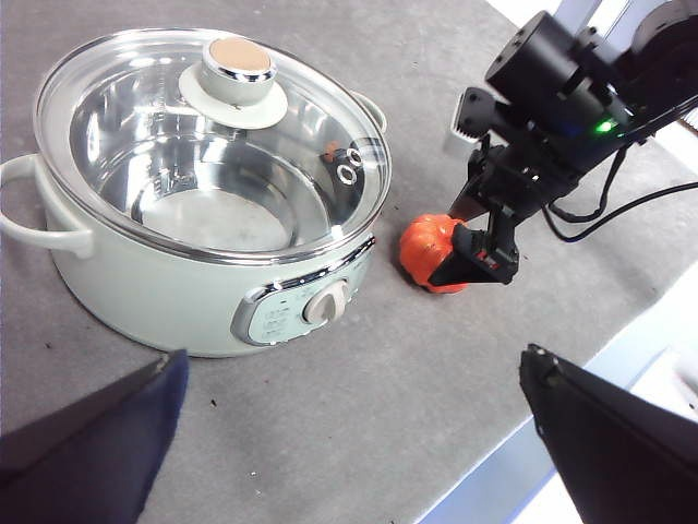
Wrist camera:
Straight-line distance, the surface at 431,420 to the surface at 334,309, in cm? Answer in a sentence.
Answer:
The Euclidean distance from the surface at 431,420 to the surface at 334,309 measures 14 cm.
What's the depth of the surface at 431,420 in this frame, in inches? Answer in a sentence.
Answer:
From the lens, the surface at 431,420 is about 16 in away.
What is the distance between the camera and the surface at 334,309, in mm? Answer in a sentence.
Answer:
The surface at 334,309 has a depth from the camera of 352 mm.
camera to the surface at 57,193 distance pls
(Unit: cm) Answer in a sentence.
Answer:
The distance between the lens and the surface at 57,193 is 29 cm.
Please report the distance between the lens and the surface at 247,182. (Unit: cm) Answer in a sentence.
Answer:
From the lens, the surface at 247,182 is about 49 cm away.
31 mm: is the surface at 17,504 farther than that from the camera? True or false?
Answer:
True
